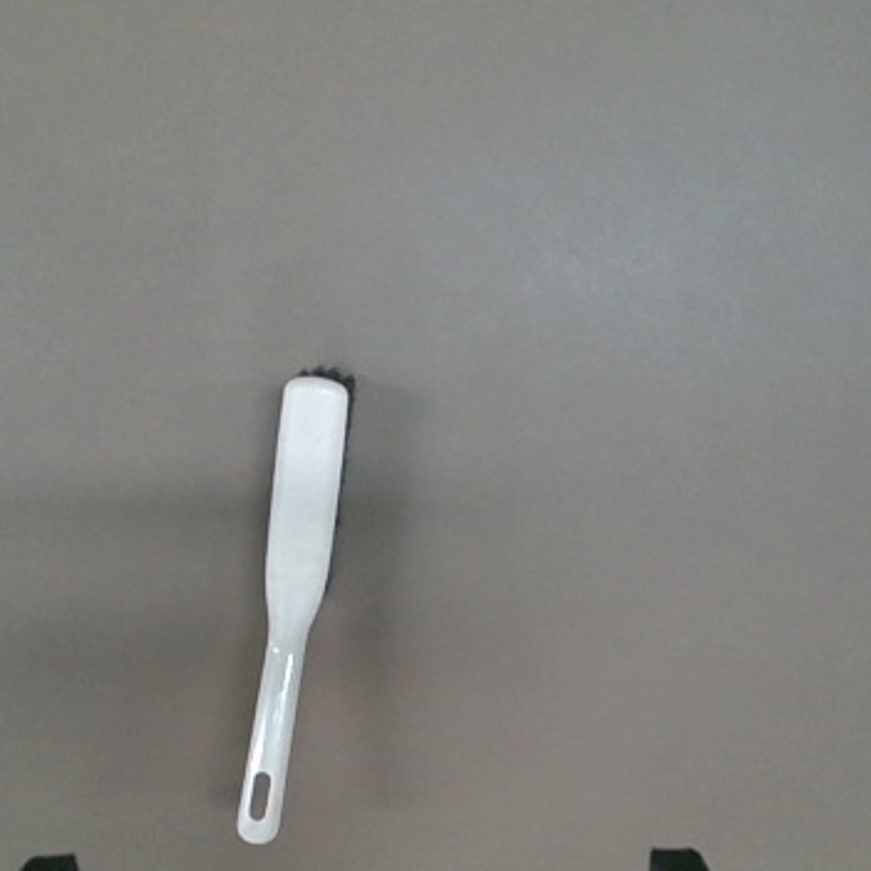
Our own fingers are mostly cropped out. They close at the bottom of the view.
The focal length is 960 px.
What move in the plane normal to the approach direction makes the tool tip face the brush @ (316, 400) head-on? Needs 52 mm to the left and 81 mm up to point at the brush.
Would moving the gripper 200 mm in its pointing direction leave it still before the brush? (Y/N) Y.
